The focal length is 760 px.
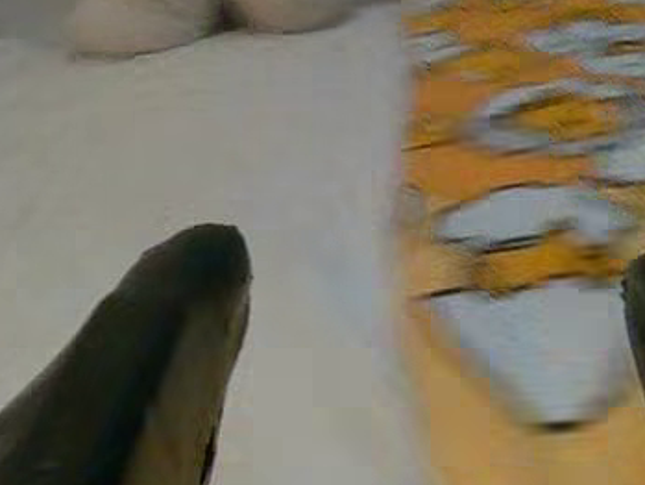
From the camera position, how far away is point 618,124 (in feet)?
2.134

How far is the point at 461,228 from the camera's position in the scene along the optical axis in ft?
1.695

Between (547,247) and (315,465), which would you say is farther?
(547,247)

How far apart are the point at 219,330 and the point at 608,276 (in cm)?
38.6

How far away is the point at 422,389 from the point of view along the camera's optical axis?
1.252 feet

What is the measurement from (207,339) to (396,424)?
0.988 ft

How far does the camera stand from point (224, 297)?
3.73 inches

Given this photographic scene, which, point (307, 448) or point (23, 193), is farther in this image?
point (23, 193)

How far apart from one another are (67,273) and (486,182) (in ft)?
1.068

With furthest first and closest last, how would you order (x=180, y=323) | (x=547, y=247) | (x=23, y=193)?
(x=23, y=193), (x=547, y=247), (x=180, y=323)

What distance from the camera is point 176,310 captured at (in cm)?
8.2

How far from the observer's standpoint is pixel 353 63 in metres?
0.955

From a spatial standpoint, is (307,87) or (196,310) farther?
(307,87)

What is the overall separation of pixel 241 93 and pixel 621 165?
1.610ft

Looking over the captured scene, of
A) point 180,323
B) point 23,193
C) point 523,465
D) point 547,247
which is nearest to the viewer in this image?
point 180,323

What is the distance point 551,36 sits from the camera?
93.1 centimetres

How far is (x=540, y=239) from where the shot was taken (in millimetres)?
485

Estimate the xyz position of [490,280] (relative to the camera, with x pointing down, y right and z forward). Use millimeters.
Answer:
(23, 101, 450)

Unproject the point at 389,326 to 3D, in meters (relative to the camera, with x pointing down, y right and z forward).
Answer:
(0.049, 0.039, 0.443)

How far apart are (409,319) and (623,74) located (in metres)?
0.484

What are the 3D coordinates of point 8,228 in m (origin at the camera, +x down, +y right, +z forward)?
(-0.012, -0.271, 0.674)

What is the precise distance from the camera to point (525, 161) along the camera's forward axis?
0.602 metres

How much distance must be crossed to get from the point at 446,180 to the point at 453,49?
397 millimetres
